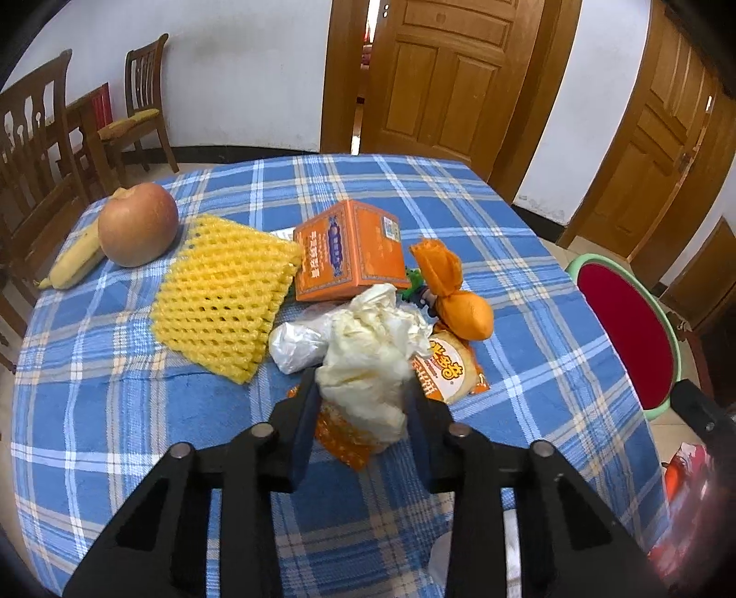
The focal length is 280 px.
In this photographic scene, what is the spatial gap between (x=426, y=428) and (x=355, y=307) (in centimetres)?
5.6

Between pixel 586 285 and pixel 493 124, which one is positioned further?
pixel 493 124

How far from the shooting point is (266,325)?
5.38 inches

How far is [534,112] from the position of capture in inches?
32.27

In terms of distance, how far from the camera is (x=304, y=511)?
10.7 centimetres

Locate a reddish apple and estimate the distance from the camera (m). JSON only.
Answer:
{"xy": [138, 224], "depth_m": 0.150}

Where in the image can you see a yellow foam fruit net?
(223,295)

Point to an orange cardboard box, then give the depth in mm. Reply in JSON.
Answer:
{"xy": [350, 251], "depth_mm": 131}

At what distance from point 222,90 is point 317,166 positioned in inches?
53.39

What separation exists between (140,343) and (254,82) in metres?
1.431

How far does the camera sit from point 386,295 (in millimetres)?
119

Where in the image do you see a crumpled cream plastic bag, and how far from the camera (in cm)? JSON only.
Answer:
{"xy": [373, 354], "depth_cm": 10.2}

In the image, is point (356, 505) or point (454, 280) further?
point (454, 280)

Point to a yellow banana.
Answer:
(76, 265)

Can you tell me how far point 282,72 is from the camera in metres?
0.931

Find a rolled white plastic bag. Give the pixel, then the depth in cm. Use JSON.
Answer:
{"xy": [299, 345], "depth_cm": 13.1}

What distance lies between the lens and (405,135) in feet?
4.453

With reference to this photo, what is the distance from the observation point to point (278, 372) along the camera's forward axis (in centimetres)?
15.0

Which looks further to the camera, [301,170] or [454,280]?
[301,170]

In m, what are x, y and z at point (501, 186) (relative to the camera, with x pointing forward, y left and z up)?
(1.157, -0.650, 0.563)

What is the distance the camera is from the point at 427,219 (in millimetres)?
260

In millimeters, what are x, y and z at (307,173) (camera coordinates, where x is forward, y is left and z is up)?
(288, 64, 146)

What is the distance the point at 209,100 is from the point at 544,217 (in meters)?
1.873
